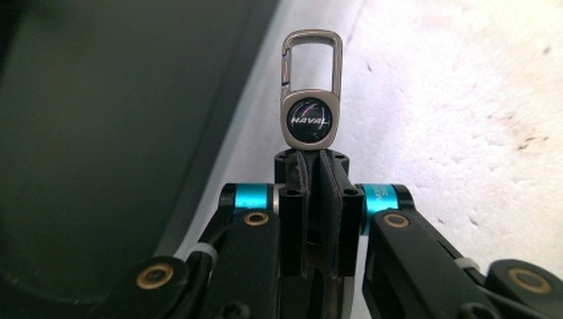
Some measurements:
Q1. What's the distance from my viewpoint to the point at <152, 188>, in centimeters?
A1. 14.6 centimeters

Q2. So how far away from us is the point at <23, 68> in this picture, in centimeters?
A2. 15.3 centimeters

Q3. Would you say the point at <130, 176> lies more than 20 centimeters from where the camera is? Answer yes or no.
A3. no

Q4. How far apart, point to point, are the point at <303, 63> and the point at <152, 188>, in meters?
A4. 0.097 meters

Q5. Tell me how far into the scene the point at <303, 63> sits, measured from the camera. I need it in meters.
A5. 0.132 meters

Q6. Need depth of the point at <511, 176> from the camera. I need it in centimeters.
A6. 12.4 centimeters

